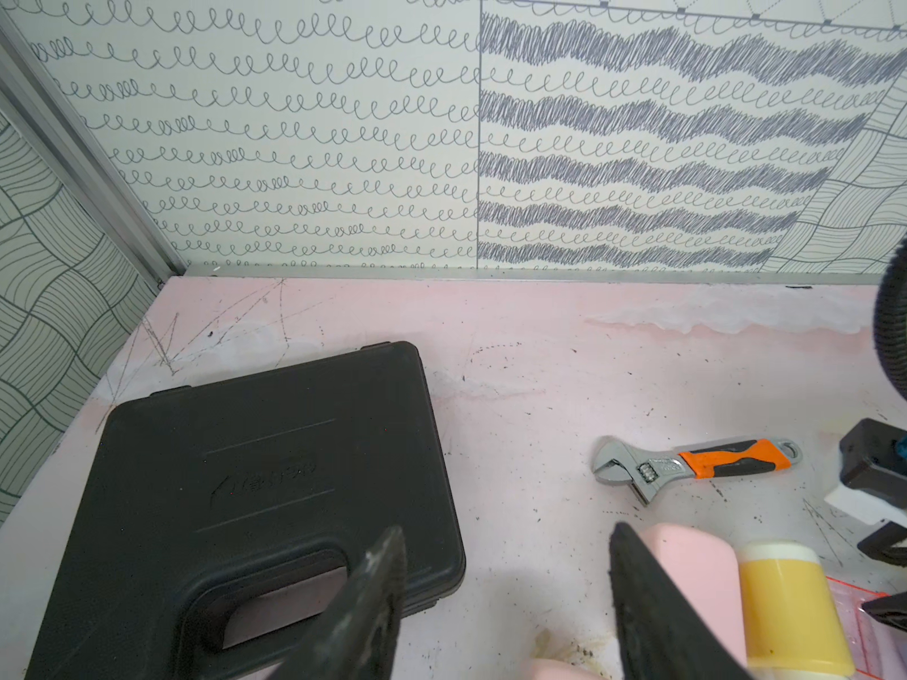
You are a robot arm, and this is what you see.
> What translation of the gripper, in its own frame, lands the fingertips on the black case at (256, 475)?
0.173 m to the left, 0.114 m down, 0.129 m forward
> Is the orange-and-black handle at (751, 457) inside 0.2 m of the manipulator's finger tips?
no
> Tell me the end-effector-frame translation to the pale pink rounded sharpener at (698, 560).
0.118 m to the right, 0.139 m down, 0.088 m forward
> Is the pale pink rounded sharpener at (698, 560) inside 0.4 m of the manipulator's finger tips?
yes
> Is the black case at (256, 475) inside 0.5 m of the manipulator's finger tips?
yes
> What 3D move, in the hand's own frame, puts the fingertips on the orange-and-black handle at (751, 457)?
0.224 m to the right, 0.168 m down, 0.201 m forward
